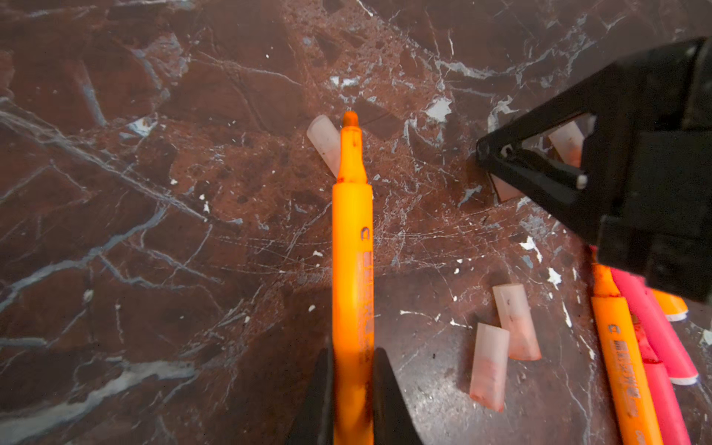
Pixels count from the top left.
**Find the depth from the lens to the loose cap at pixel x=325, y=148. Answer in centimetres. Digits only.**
13.6

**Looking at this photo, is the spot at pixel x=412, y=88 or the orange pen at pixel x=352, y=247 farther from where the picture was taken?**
spot at pixel x=412, y=88

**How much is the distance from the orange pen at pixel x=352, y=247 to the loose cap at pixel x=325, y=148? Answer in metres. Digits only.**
0.070

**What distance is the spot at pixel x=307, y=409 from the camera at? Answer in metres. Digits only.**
0.061

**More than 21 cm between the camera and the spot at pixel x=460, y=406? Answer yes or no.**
No

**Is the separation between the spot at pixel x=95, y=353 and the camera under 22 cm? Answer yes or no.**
Yes

